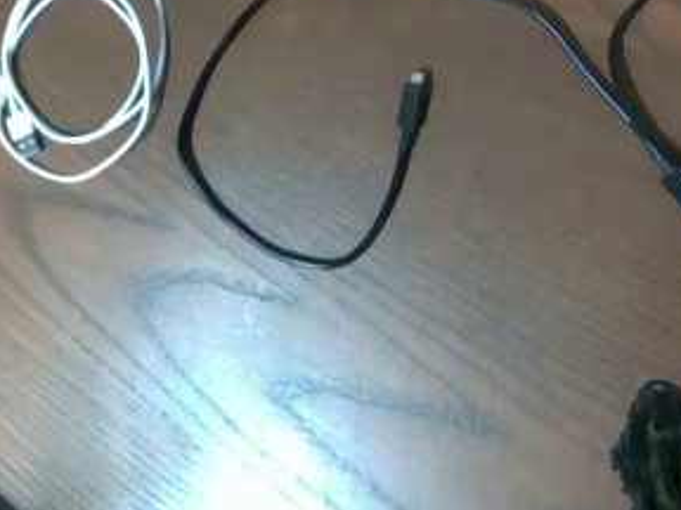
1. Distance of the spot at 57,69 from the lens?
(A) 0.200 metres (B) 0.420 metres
B
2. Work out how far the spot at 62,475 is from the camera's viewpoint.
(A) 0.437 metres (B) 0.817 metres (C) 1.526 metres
A
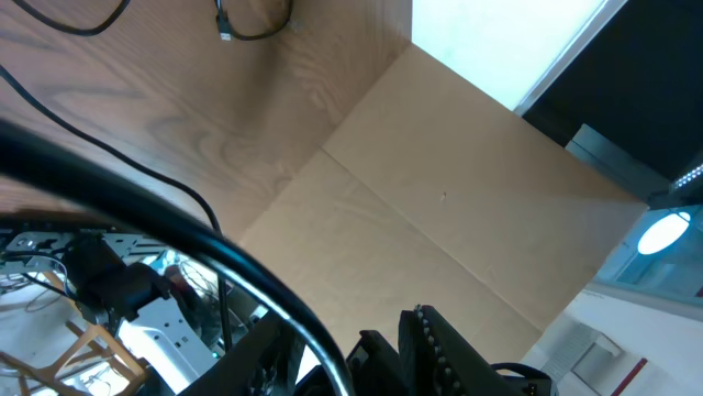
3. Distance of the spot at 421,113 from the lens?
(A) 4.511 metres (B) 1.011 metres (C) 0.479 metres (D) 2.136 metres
B
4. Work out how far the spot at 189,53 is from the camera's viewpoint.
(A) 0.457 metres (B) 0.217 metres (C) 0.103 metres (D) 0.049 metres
A
